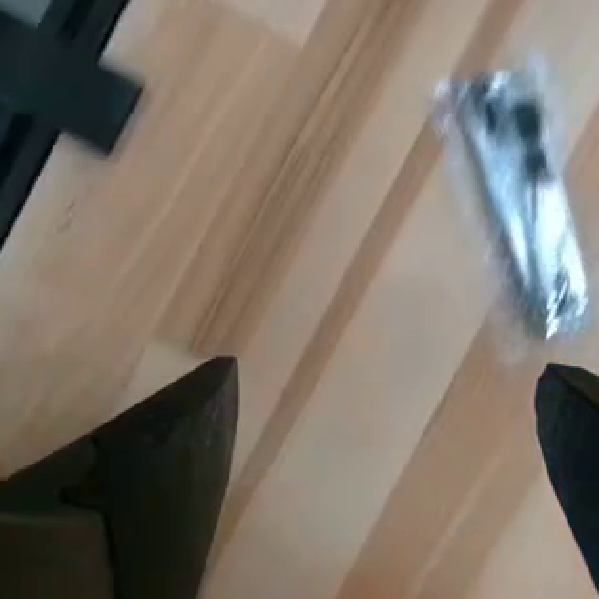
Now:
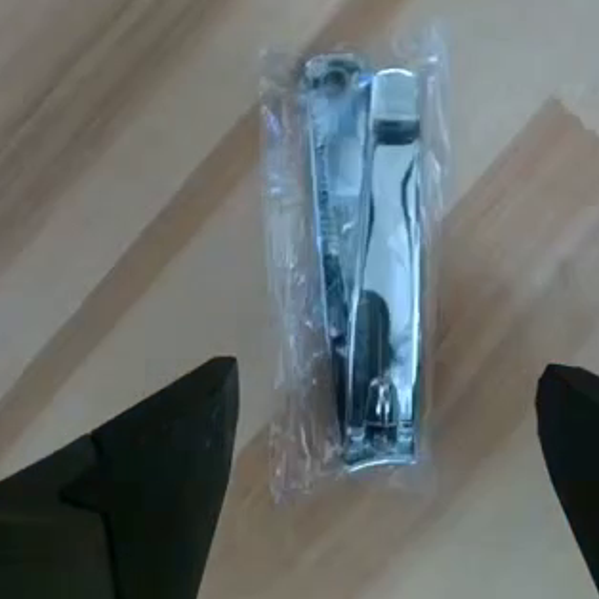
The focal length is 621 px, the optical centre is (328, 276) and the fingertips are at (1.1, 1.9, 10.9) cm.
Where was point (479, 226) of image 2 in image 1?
[588, 165]
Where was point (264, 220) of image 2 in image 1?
[452, 191]
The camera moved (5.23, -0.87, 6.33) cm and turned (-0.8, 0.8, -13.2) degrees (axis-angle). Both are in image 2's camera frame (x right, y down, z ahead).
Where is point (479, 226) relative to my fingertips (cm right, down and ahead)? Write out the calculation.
In image 1: (588, 165)
Lens distortion: small
With the camera's turn undone = (588, 165) rotated by (0.8, -0.8, 13.2) degrees = (598, 218)
Shift in x = 598 − 479 = 119 px
Pixels from centre = 598 − 328 = 270 px
Depth = (focal length × move right − pixels from centre × move ahead) / shift = (621 × 5.23 − 270 × 6.33) / 119 = (3247.83 − 1709.1) / 119 = 1538.73 / 119 = 12.9 cm
Right of the camera = (x − centre x) × depth / focal length = (479 − 328) × 12.9 / 621 = 3.1 cm
Down from the camera = (y − centre y) × depth / focal length = (226 − 276) × 12.9 / 621 = -1.0 cm
Offset = (right, down, depth) − fingertips = (3.1, -1.0, 12.9) − (1.1, 1.9, 10.9) = (2.0, -2.9, 2.0) cm
Between the fingers? no
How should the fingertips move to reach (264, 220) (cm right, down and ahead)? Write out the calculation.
In image 1: (452, 191)
Lens distortion: small
With the camera's turn undone = (452, 191) rotated by (0.8, -0.8, 13.2) degrees = (460, 212)
Shift in x = 460 − 264 = 196 px
Pixels from centre = 460 − 328 = 132 px
Depth = (focal length × move right − pixels from centre × move ahead) / shift = (621 × 5.23 − 132 × 6.33) / 196 = (3247.83 − 835.56) / 196 = 2412.27 / 196 = 12.3 cm
Right of the camera = (x − centre x) × depth / focal length = (264 − 328) × 12.3 / 621 = -1.3 cm
Down from the camera = (y − centre y) × depth / focal length = (220 − 276) × 12.3 / 621 = -1.1 cm
Offset = (right, down, depth) − fingertips = (-1.3, -1.1, 12.3) − (1.1, 1.9, 10.9) = (-2.4, -3.0, 1.4) cm
Between the fingers? no
